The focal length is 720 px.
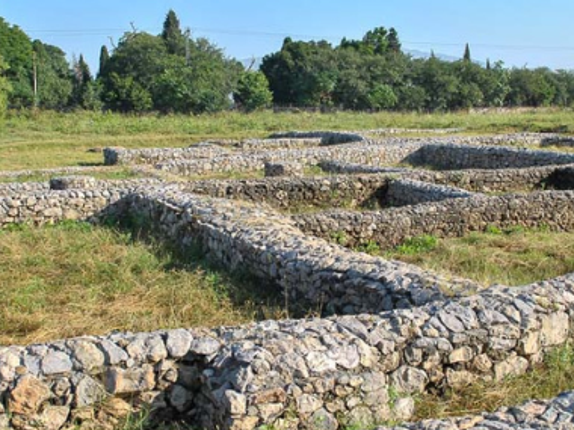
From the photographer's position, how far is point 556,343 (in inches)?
222

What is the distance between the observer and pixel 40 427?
4.47m

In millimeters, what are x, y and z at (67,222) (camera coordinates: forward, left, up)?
(12239, 3740, -127)

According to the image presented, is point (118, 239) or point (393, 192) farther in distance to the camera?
point (393, 192)

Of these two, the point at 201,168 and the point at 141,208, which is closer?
the point at 141,208

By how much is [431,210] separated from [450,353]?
575 centimetres

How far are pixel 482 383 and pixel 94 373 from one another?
2699 mm

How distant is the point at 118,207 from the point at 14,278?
13.7 feet

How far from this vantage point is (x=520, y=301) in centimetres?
556

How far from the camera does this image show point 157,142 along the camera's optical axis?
101 feet

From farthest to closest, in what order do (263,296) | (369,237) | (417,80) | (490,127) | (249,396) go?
1. (417,80)
2. (490,127)
3. (369,237)
4. (263,296)
5. (249,396)

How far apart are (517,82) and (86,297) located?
68976 mm

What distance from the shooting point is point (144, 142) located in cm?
3027

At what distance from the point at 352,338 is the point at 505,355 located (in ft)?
4.19

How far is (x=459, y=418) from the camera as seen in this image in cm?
370

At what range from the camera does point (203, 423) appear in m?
4.68

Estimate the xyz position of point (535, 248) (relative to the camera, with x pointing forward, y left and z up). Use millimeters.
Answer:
(9813, -3378, -451)

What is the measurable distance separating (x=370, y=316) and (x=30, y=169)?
1674 centimetres

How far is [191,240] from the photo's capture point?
33.0 feet

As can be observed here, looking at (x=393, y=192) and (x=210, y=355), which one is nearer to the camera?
(x=210, y=355)

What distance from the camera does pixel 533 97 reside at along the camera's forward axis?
233ft

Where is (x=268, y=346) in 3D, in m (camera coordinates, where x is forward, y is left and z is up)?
(4.57, 0.12, -0.83)

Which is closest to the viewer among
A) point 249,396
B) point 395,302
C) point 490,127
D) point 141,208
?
point 249,396
